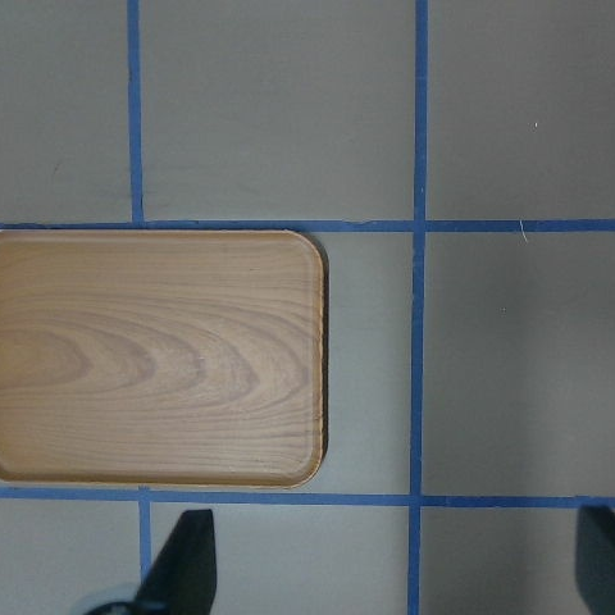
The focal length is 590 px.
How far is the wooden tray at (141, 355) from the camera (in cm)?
52.4
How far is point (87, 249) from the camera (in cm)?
51.8
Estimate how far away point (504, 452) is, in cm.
51.8
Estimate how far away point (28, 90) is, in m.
0.511
